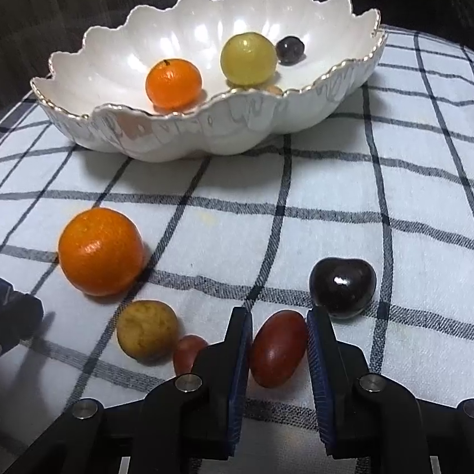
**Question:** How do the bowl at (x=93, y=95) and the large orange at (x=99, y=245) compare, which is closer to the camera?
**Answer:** The large orange

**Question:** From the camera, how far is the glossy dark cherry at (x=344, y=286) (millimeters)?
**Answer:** 137 millimeters

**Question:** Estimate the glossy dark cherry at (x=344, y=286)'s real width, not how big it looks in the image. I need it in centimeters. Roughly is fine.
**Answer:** 3 centimeters

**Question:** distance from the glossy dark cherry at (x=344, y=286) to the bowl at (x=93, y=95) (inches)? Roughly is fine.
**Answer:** 11 inches

